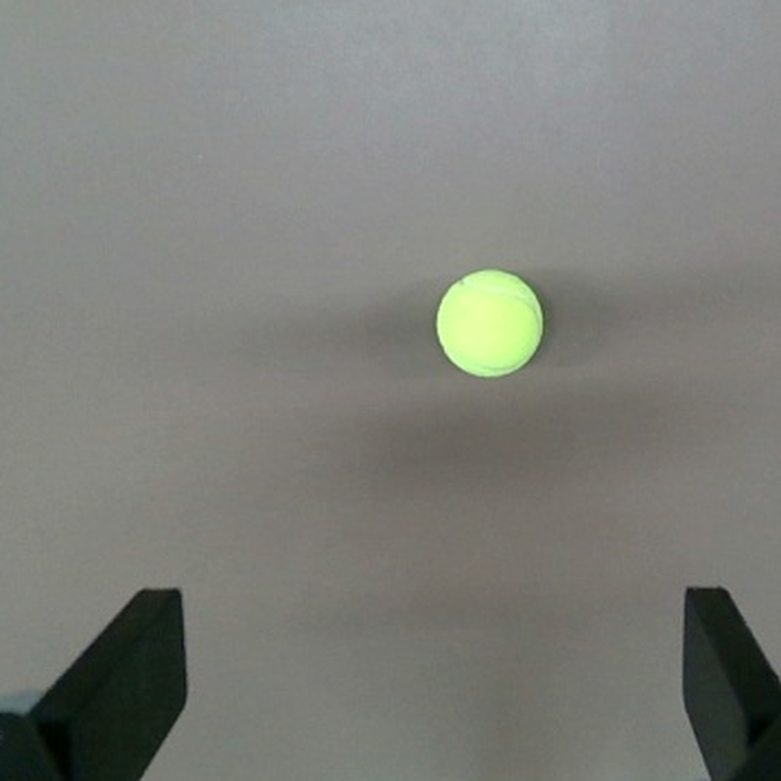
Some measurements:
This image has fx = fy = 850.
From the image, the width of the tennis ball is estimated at 6.1 centimetres.
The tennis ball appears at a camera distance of 48.0 centimetres.
